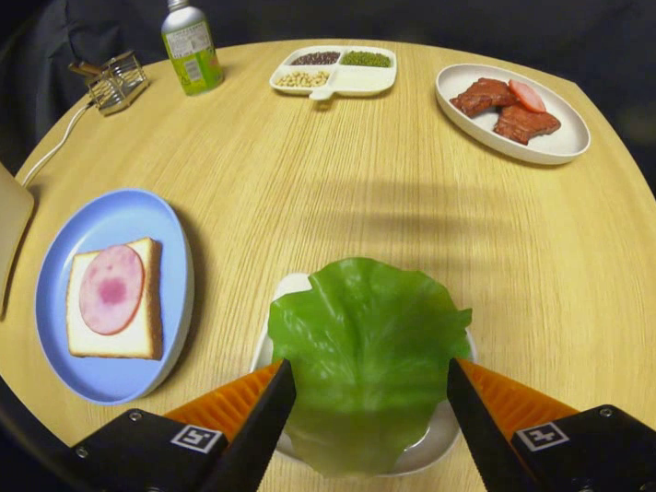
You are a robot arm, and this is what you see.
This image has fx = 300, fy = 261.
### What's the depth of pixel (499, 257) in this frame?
approx. 0.209 meters

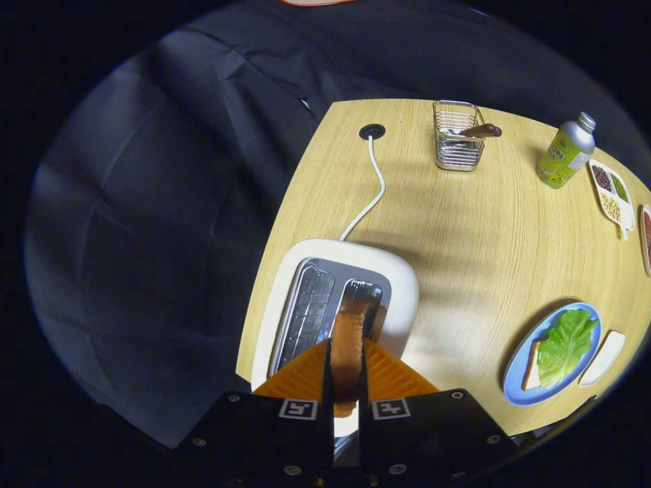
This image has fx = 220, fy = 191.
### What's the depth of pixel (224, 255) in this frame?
approx. 0.671 meters

